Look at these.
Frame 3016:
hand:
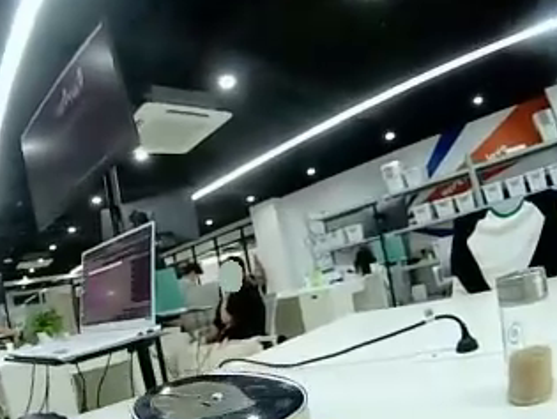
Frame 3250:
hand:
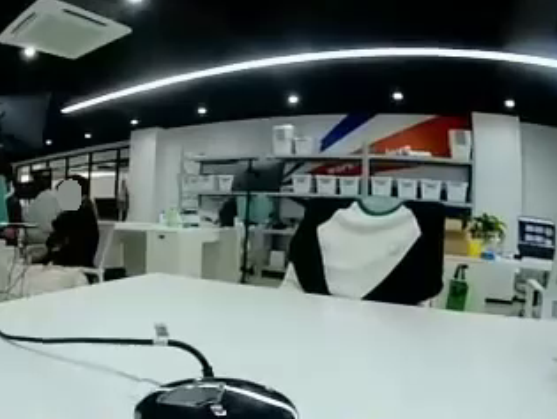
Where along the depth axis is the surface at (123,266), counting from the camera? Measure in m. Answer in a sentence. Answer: The camera is 3.56 m from the surface at (123,266).
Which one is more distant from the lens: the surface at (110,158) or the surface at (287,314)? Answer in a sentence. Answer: The surface at (110,158) is more distant.
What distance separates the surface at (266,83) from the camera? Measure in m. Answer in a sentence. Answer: The surface at (266,83) sits about 5.21 m away.
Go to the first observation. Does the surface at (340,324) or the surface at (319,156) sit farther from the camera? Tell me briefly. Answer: The surface at (319,156), I'd say.
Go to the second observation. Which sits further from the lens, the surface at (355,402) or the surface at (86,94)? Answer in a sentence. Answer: The surface at (86,94) is deeper.
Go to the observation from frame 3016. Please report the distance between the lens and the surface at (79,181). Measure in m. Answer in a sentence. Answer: That's 0.84 m.
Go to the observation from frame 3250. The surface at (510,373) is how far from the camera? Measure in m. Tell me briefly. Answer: Approximately 0.41 m.
